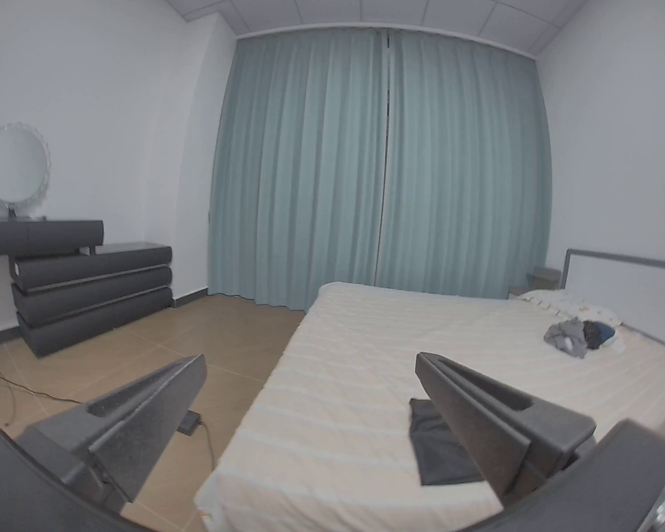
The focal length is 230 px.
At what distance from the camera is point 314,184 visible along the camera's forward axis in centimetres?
184.9

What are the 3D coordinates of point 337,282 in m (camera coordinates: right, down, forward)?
(0.034, 0.123, 1.666)

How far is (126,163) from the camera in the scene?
4.324ft

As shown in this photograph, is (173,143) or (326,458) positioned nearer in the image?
(326,458)

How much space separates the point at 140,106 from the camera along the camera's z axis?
1.268 m

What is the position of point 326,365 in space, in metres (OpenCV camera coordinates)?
(-0.015, 0.279, 0.615)

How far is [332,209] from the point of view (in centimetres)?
186.0

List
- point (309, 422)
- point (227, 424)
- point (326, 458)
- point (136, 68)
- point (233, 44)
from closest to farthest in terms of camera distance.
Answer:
point (326, 458)
point (309, 422)
point (227, 424)
point (136, 68)
point (233, 44)

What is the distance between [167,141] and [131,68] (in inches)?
29.60

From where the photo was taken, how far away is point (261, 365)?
1219mm

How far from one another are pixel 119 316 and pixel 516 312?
259.0cm

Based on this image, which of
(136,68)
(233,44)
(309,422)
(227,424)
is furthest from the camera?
(233,44)

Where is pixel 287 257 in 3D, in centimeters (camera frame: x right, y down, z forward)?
(-39.4, -7.1, 197.1)

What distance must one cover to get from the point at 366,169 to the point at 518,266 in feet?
5.401

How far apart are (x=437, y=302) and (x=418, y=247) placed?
0.581 metres

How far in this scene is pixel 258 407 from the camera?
41.8 cm

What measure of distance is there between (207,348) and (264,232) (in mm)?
1095

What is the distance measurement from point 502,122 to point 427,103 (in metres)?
0.743

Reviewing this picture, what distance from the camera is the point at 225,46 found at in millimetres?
1573

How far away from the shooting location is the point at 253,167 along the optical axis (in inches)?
74.71

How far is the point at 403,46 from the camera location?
1562 millimetres

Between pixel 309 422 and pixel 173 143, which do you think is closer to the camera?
pixel 309 422

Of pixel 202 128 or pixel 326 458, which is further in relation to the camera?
pixel 202 128
